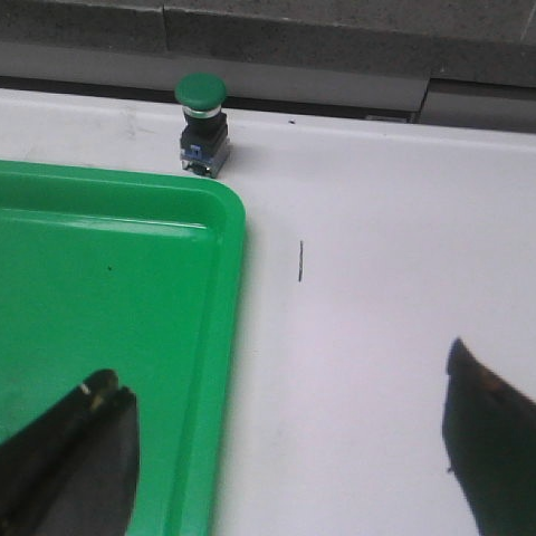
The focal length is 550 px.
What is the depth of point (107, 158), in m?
0.459
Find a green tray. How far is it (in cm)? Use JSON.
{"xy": [64, 273], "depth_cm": 38.8}
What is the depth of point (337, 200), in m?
0.449
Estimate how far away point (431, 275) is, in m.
0.410
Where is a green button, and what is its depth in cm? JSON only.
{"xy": [201, 92], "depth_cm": 40.2}
